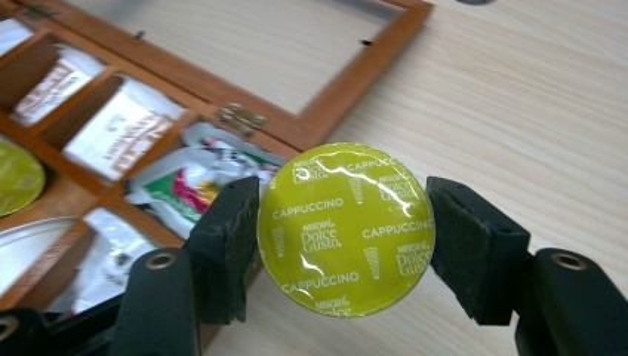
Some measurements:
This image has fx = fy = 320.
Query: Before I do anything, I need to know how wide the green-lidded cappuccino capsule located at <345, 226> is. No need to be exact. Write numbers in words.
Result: Five centimetres
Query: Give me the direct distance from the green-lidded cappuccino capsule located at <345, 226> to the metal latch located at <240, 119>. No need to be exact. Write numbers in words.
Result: Ten centimetres
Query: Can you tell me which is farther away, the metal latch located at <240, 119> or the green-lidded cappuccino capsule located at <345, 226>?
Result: The metal latch
